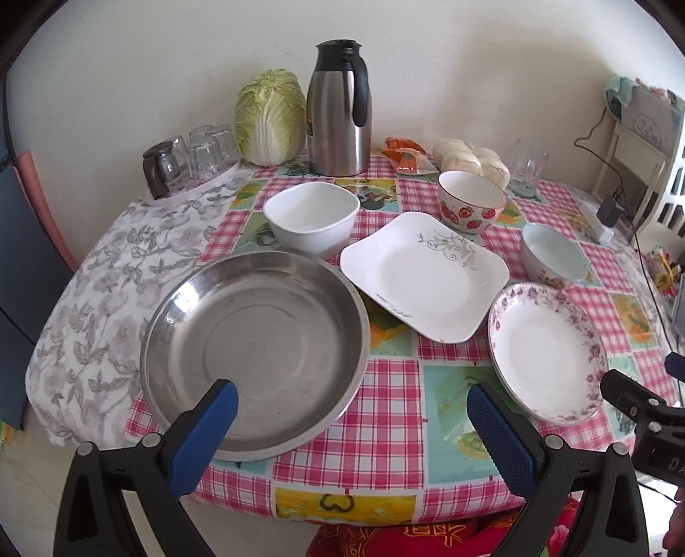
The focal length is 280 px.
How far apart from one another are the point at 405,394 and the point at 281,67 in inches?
27.93

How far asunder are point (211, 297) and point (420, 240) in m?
0.279

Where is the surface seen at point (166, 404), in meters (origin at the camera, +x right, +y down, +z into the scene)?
(-0.165, 0.113, 0.197)

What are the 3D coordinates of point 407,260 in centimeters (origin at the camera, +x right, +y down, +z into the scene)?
(8.3, -2.3, 34.3)

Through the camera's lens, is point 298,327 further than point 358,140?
No

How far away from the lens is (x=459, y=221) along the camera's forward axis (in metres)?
0.379

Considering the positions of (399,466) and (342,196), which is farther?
(342,196)

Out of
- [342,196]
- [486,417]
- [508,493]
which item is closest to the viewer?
[486,417]

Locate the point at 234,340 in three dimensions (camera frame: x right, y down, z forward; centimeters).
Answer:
(-11.6, 6.4, 27.3)

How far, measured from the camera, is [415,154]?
0.502m

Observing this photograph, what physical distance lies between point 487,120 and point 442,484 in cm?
77.0

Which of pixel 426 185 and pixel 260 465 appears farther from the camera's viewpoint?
pixel 426 185

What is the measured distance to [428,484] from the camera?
169 mm

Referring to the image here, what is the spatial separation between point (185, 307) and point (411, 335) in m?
0.257

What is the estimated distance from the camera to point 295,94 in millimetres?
449

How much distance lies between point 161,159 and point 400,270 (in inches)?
21.75

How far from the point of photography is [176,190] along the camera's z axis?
0.517 m

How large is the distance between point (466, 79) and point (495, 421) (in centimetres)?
73.0

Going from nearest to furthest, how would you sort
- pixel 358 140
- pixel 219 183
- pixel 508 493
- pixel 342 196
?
pixel 508 493, pixel 342 196, pixel 358 140, pixel 219 183

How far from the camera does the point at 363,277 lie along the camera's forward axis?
0.995ft

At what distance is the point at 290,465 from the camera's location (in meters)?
0.184

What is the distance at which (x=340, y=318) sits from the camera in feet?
0.916

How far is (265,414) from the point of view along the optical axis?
0.217 m
